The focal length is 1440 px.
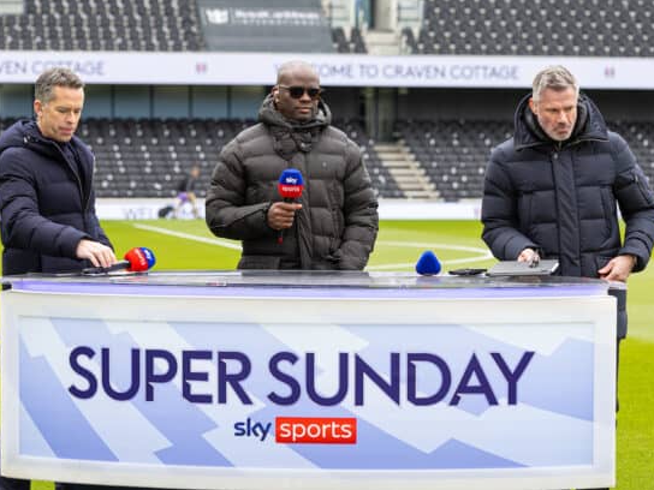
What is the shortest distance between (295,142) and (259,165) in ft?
0.68

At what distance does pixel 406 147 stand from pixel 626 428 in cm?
4156

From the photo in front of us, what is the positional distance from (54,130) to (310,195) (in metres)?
1.28

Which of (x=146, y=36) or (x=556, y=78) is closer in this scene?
(x=556, y=78)

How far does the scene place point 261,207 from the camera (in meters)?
6.46

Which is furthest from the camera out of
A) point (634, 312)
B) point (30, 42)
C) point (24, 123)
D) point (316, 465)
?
point (30, 42)

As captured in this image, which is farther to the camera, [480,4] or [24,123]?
[480,4]

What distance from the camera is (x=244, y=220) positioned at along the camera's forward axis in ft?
21.3

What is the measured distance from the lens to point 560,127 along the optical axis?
6.24 m

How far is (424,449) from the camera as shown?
4.92m

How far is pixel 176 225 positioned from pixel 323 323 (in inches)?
1230

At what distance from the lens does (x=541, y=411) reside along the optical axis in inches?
196

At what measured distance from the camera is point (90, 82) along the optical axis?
1852 inches

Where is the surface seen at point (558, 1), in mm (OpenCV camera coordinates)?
(8541, -8985, 53156)

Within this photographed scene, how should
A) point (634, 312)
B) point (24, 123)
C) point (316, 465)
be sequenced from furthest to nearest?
point (634, 312), point (24, 123), point (316, 465)

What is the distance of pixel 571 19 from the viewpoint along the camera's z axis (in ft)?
172

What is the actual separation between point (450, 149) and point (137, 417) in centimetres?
4516

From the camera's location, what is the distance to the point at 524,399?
4.95 m

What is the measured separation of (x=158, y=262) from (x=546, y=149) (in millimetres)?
16262

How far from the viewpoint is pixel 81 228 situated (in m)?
6.08

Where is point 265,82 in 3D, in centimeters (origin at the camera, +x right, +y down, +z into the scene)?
(-207, -544, 4805)

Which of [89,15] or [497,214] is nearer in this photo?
[497,214]

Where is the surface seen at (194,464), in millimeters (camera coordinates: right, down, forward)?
(-456, 754, 4938)
